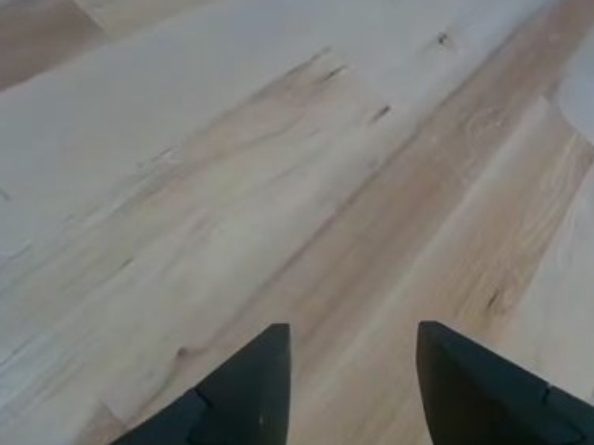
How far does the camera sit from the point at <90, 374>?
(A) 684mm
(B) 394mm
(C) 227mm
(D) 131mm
D

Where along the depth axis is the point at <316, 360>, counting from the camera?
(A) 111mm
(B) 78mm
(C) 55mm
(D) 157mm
D

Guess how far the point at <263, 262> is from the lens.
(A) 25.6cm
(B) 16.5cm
B

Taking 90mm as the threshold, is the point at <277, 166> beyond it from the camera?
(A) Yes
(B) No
A

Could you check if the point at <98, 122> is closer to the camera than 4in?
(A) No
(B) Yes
A

